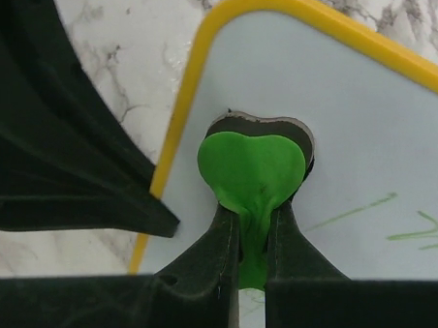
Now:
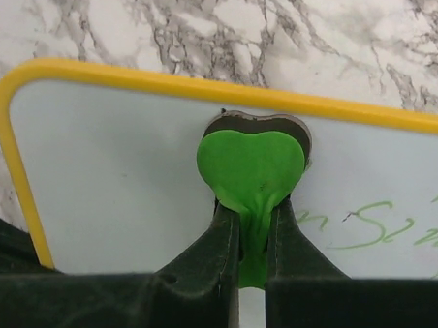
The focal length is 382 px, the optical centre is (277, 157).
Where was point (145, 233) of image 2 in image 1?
hidden
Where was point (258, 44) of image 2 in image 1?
[376, 20]
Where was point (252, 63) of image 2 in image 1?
hidden
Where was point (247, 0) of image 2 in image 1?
out of view
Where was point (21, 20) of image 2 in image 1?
out of view
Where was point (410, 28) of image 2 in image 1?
out of view
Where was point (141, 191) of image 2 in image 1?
hidden
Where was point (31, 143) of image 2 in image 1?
[215, 72]
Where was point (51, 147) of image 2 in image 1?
[235, 84]
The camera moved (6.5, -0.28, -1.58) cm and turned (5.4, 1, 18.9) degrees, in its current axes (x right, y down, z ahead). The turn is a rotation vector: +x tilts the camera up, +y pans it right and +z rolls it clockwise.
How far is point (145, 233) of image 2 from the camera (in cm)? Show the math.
Same point in image 1: hidden, so can't triangulate
Depth ≈ 17.1 cm
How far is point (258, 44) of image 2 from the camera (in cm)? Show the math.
Same point in image 1: (376, 20)
Lens distortion: small
With the camera's turn undone = (376, 20) rotated by (-5.4, -1, -18.9) degrees = (324, 37)
Parallax in x = 324 − 258 = 66 px
Pixels from centre = 324 − 277 = 47 px
Depth = (focal length × move right − pixels from centre × move ahead) ÷ parallax = (382 × 6.5 − 47 × (-1.58)) ÷ 66 = (2483 − (-74.26)) ÷ 66 = 2557.26 ÷ 66 = 38.7 cm
